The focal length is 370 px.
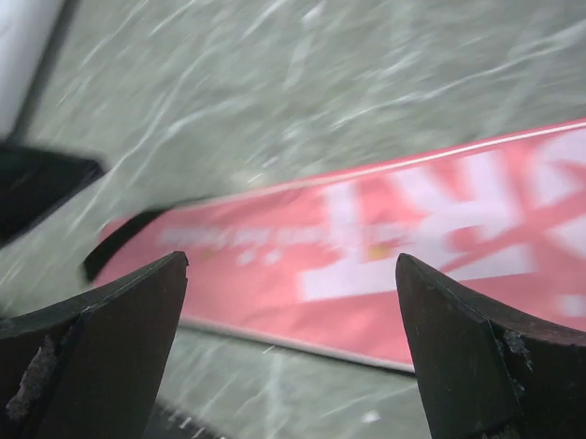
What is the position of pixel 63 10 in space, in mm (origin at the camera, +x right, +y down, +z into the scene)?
(-301, -274, 482)

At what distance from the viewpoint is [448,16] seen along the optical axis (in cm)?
33.6

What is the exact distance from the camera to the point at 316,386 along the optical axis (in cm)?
31.7

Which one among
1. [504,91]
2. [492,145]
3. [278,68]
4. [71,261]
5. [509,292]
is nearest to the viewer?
[509,292]

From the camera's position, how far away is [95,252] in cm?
36.6

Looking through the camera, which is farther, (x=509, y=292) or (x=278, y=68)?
(x=278, y=68)

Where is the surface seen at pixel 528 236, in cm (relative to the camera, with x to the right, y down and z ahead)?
(17.1, 1.3, 26.0)

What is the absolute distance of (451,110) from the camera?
1.054 ft

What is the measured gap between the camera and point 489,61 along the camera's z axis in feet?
1.045

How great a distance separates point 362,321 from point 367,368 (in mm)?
49

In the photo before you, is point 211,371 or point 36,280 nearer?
point 211,371

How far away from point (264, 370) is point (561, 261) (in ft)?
0.830

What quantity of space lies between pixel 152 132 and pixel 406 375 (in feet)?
1.165

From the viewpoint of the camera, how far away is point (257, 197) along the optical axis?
346mm

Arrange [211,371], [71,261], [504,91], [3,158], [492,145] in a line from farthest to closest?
[71,261], [211,371], [504,91], [492,145], [3,158]

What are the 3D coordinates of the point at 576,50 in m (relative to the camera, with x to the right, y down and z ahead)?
(0.239, -0.142, 0.299)

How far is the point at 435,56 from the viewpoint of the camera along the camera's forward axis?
1.094 feet

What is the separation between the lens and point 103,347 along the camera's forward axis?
0.300ft

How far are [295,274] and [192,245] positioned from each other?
0.100m

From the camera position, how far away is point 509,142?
286mm

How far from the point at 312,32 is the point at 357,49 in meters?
0.053

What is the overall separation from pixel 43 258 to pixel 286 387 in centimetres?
31.8
